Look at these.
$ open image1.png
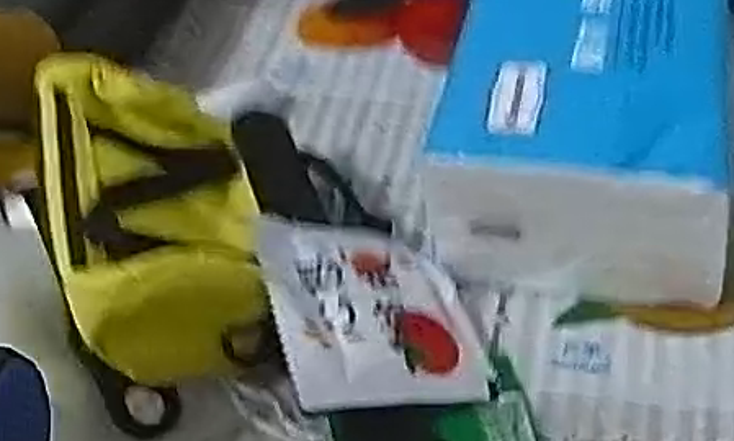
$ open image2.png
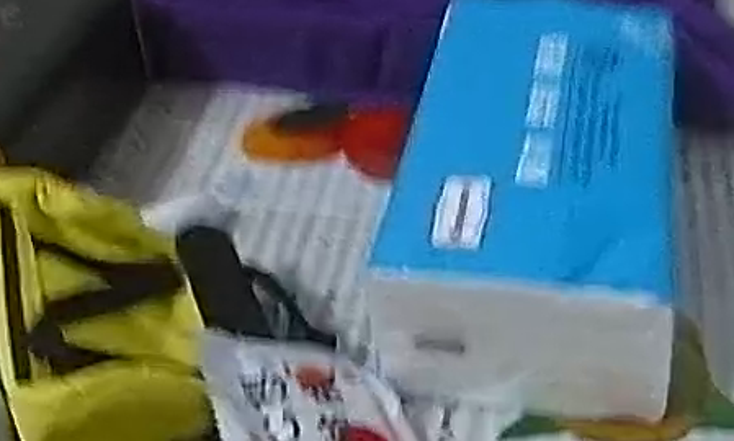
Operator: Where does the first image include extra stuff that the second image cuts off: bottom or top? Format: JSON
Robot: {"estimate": "bottom"}
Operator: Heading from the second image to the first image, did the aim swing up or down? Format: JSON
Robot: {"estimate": "down"}
